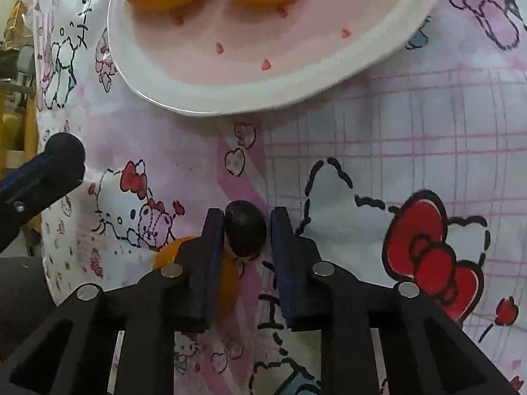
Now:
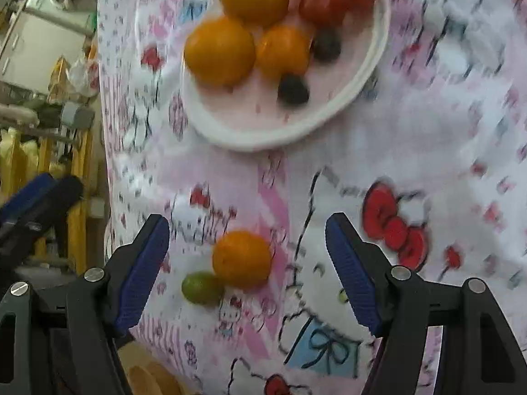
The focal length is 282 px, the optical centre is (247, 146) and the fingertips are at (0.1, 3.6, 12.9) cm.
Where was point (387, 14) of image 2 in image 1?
out of view
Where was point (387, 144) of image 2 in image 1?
[446, 130]
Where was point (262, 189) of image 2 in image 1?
[224, 178]
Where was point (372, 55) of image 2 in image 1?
out of view
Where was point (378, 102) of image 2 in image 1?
[432, 56]
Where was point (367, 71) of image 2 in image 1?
[422, 3]
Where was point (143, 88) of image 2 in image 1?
[69, 22]
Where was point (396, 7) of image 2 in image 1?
out of view
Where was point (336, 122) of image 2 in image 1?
[356, 80]
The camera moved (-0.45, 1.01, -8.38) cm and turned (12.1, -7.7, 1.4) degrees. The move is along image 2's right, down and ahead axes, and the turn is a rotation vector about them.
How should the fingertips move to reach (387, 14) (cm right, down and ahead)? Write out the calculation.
In image 1: out of view, so can't triangulate
Depth ≈ 15.1 cm
Right of the camera ≈ 9.0 cm
Down from the camera ≈ -8.5 cm
From the fingertips = (right, down, depth) − fingertips = (9.0, -8.5, 15.1) − (0.1, 3.6, 12.9) = (8.9, -12.1, 2.2) cm
If I closed now, would that point be between the fingertips? no
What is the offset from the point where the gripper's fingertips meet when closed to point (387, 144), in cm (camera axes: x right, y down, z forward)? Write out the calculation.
In image 1: (446, 130)
Lens distortion: too large to triangulate
Depth ≈ 15.4 cm
Right of the camera ≈ 8.4 cm
Down from the camera ≈ -0.1 cm
From the fingertips = (right, down, depth) − fingertips = (8.4, -0.1, 15.4) − (0.1, 3.6, 12.9) = (8.3, -3.7, 2.5) cm
If I closed now, would that point be between the fingertips? no
